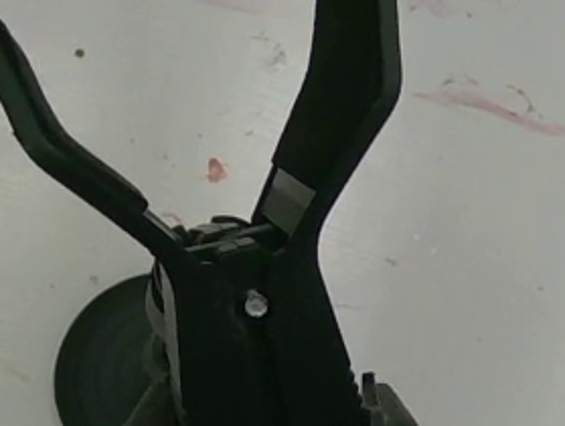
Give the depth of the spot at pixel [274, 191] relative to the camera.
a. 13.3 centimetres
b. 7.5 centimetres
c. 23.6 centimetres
a.
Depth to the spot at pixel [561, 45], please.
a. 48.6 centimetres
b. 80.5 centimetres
a.
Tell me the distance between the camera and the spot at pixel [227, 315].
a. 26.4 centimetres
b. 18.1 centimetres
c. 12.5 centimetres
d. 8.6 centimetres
c.
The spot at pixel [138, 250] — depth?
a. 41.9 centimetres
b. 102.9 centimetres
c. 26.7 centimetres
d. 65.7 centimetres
a.
